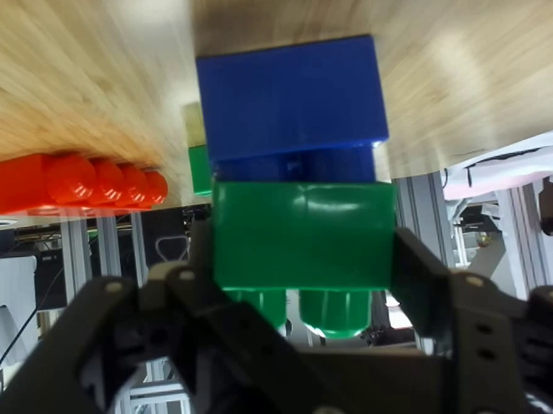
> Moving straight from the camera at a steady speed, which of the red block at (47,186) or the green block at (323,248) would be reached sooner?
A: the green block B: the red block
A
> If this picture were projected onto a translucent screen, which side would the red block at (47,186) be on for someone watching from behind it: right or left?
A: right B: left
A
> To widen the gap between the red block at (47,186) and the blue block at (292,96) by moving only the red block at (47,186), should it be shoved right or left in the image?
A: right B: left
B
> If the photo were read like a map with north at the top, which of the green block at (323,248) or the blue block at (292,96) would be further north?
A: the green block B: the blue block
B
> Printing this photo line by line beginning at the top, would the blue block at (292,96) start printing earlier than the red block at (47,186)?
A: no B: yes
B
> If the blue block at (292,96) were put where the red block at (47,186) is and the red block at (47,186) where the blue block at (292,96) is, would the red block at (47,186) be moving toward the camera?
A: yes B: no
A
